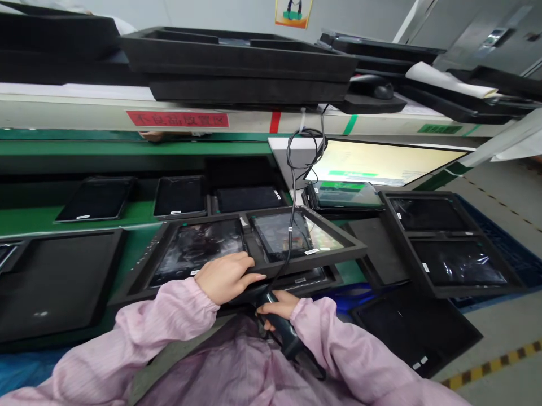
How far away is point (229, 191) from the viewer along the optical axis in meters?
0.734

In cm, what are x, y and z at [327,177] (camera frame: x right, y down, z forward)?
(22.0, -13.4, 68.1)

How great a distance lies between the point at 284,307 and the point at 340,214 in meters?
0.464

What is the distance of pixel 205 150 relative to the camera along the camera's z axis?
964 mm

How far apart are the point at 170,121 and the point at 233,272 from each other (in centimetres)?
33.0

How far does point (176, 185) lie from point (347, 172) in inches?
26.61

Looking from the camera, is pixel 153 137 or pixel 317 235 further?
pixel 153 137

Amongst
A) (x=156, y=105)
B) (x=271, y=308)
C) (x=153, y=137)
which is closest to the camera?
(x=156, y=105)

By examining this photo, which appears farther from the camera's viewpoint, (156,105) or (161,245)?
(161,245)

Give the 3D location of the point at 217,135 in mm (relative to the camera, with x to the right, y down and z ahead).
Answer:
(-308, -518, 1050)

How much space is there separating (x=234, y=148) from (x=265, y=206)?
1.797 feet

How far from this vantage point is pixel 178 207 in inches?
26.44

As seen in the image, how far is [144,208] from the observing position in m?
0.659

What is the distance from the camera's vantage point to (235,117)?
0.306 metres

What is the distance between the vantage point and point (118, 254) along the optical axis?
540mm

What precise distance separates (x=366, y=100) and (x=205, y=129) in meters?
0.327

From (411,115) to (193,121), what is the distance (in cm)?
45.6

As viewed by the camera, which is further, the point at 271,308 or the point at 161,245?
the point at 161,245

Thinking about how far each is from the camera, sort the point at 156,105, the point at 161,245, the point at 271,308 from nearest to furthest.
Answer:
the point at 156,105, the point at 271,308, the point at 161,245

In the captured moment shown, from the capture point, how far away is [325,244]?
0.392 metres

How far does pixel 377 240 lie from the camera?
0.598 metres

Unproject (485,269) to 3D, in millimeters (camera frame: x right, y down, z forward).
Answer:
(677, 275, 528)

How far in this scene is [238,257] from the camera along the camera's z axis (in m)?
0.296
